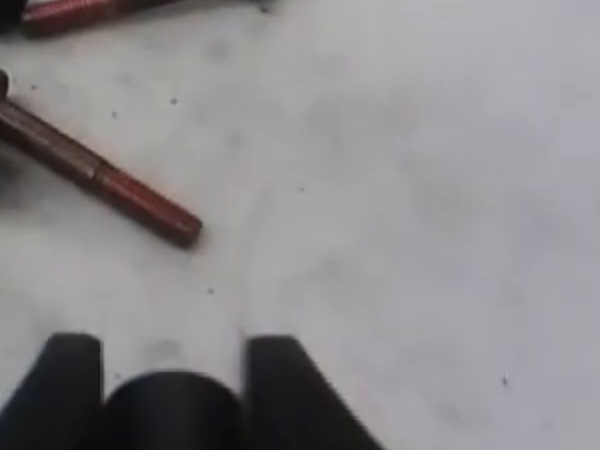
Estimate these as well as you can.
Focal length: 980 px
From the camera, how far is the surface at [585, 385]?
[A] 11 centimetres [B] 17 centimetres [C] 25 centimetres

C

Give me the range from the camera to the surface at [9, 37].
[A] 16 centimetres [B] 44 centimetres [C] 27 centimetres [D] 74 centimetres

C

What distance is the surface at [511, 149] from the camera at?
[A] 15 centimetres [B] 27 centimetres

B

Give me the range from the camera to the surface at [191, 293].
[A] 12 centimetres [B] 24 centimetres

B

